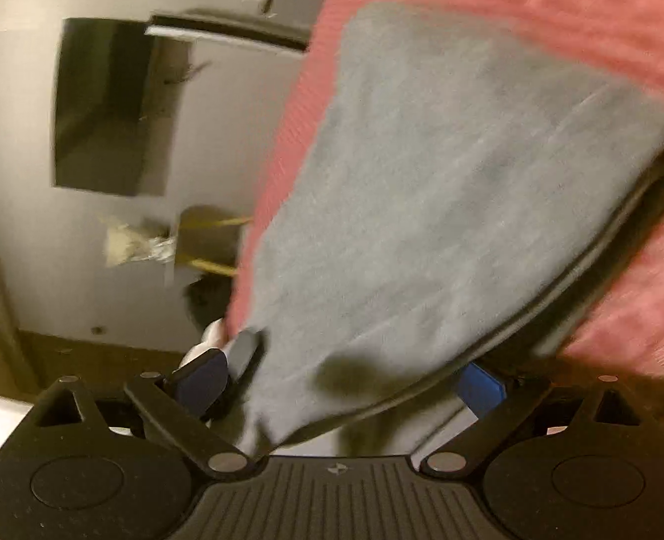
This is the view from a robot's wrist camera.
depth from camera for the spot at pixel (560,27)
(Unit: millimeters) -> 118 mm
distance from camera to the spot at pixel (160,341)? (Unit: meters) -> 2.865 m
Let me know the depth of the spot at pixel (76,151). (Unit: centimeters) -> 163.0 cm
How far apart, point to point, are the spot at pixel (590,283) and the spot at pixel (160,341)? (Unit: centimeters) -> 322.0 cm
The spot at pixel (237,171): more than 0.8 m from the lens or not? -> yes
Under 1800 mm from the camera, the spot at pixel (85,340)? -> no
